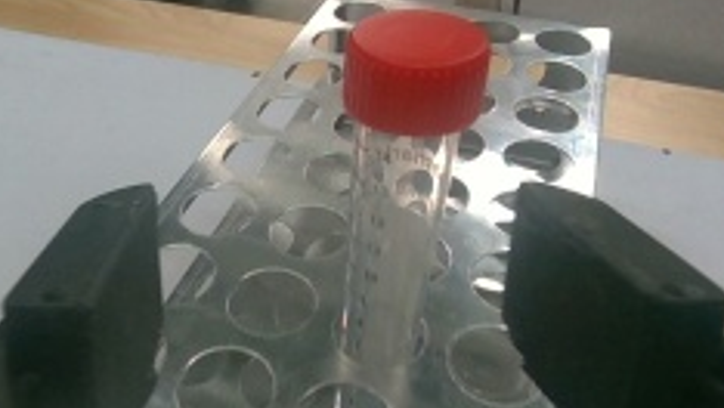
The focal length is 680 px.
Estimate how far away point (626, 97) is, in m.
0.37
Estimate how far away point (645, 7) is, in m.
1.99
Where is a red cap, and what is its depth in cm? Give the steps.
Location: (416, 51)
Endpoints: (410, 135), (422, 9)
Apparent span = √((422 − 410)² + (135 − 9)²) = 127 px
True span ≈ 1.7 cm
Depth = focal length × true span ÷ apparent span = 680 × 1.7 ÷ 127 = 9.1 cm
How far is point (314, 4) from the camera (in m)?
2.02
